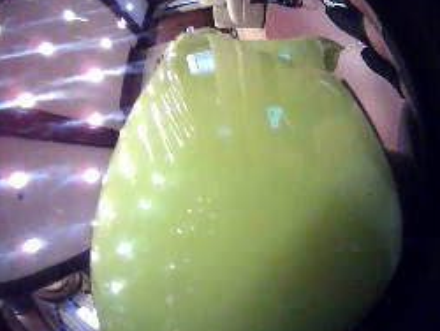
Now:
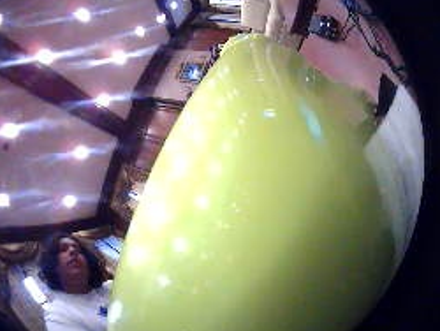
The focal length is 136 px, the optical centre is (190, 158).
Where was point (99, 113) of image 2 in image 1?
[95, 133]
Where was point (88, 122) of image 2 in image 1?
[89, 145]
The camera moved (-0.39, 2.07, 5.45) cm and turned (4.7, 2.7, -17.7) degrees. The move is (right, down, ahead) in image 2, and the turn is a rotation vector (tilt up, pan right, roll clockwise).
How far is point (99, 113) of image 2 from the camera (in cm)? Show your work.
Same point in image 1: (95, 133)
Lens distortion: too large to triangulate
Estimated depth ≈ 313.8 cm
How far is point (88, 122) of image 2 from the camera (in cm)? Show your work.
Same point in image 1: (89, 145)
Lens distortion: too large to triangulate
Estimated depth ≈ 294.3 cm
